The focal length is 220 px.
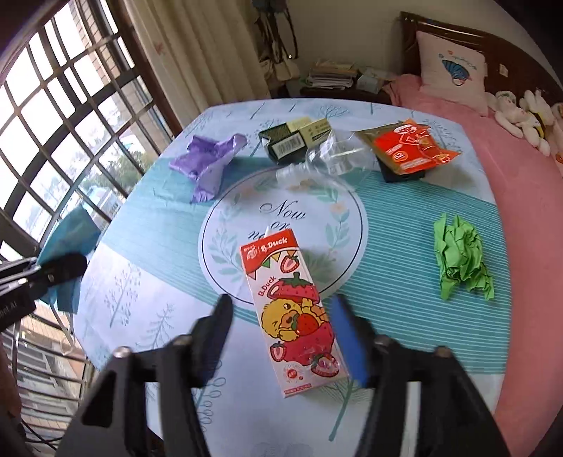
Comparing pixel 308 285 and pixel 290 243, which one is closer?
pixel 308 285

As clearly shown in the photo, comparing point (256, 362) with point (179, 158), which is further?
point (179, 158)

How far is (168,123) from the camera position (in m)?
0.724

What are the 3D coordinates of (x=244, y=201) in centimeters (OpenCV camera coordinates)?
(-5.0, -5.3, 27.8)

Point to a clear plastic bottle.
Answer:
(317, 165)

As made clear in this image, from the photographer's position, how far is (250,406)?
0.501ft

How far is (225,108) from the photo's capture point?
47.8 centimetres

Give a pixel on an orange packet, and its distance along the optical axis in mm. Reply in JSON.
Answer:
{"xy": [411, 148], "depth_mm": 225}

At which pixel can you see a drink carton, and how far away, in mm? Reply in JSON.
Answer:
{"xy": [291, 313], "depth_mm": 155}

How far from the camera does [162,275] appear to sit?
246mm

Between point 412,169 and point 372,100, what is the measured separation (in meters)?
0.809

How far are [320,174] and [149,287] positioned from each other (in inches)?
10.48

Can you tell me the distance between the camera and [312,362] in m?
0.133

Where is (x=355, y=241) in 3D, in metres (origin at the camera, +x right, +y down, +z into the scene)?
(0.076, 0.000, 0.217)

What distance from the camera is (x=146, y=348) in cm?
19.8

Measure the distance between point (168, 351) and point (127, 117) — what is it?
88.5 centimetres

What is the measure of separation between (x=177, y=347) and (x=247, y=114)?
1.596ft

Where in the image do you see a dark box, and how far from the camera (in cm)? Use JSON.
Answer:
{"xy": [291, 141], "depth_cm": 25.9}

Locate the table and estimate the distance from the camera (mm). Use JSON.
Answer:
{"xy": [148, 303], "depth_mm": 229}

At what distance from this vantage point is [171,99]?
0.566 meters

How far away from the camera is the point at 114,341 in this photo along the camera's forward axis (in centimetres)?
20.8

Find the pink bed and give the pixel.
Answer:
(520, 218)
